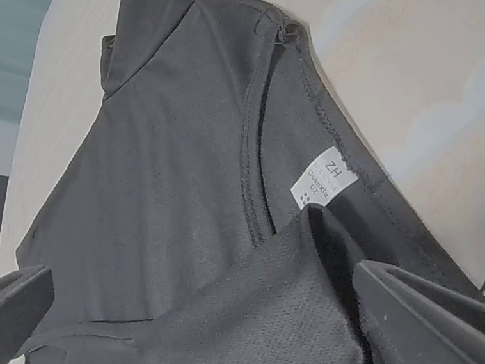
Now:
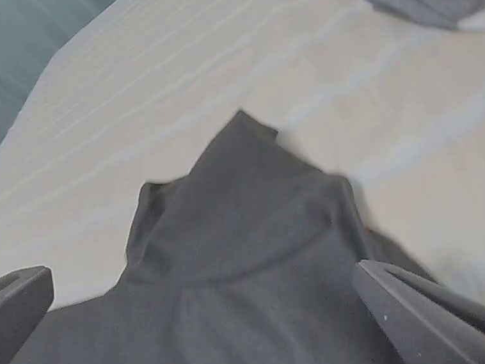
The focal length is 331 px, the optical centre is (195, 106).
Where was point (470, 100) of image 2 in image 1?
out of view
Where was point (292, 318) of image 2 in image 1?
[177, 54]
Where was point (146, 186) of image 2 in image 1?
[103, 40]
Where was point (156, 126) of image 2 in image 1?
[112, 13]
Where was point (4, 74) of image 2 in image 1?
[9, 59]
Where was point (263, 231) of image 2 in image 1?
[162, 23]
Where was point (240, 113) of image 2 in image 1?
out of view
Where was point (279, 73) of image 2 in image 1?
out of view
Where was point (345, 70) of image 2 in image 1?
out of view
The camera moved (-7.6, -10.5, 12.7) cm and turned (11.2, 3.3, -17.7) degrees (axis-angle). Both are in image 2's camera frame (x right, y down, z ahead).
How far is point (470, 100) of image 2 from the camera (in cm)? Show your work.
Match in image 1: out of view, so can't triangulate
Depth by eye ~ 16.1 cm
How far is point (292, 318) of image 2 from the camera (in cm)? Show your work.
Match in image 1: (177, 54)
Lens distortion: too large to triangulate
Depth by eye ~ 15.2 cm
